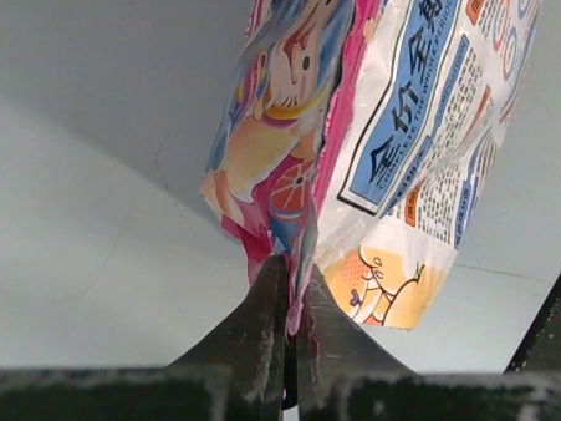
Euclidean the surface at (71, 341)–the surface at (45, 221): 9.7 cm
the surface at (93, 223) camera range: 42.3 cm
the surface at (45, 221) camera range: 42.7 cm
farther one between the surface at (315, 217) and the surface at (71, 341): The surface at (71, 341)
